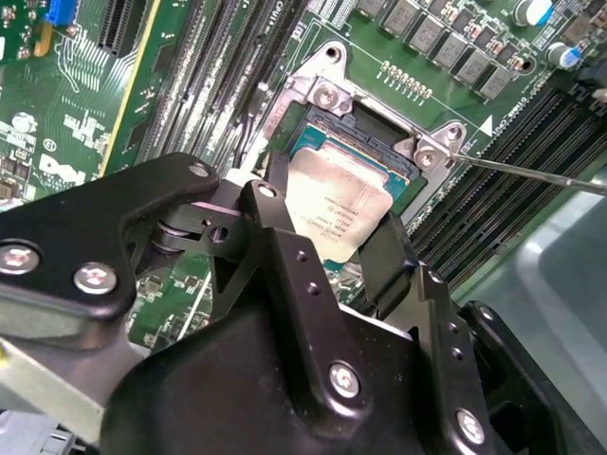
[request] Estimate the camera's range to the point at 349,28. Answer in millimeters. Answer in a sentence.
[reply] The z-distance from the camera to the point at 349,28 is 129 mm.
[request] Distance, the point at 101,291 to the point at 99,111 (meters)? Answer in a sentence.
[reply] From the point at 101,291 to the point at 99,111 it is 0.112 m.
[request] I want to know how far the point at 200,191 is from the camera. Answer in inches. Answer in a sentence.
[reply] Seen from the camera, the point at 200,191 lies at a depth of 4.1 in.
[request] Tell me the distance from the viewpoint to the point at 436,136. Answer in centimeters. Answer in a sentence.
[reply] The distance between the lens and the point at 436,136 is 14.8 cm.
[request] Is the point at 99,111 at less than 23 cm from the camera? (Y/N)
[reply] Y.
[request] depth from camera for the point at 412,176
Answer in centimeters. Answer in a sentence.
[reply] The distance from the camera to the point at 412,176 is 15.5 cm.
